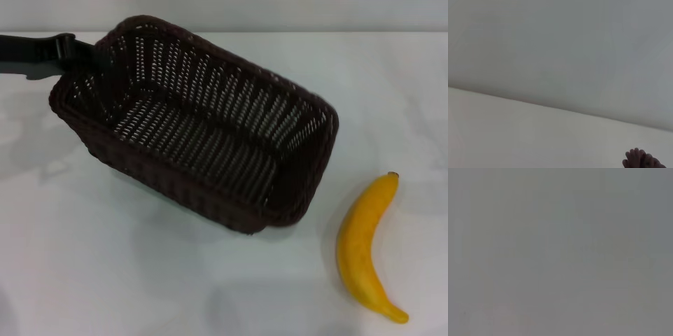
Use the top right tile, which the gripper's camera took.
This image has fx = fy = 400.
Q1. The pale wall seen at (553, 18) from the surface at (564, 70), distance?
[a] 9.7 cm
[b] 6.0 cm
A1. [a]

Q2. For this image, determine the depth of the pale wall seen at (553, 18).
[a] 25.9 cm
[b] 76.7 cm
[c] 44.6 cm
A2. [c]

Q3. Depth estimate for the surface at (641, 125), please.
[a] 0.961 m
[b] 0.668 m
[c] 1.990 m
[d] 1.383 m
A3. [b]

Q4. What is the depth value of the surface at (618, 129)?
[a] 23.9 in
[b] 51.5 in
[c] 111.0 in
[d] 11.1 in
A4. [a]

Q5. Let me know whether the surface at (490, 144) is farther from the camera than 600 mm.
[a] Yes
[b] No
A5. [b]

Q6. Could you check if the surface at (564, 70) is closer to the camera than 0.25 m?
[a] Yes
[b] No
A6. [b]

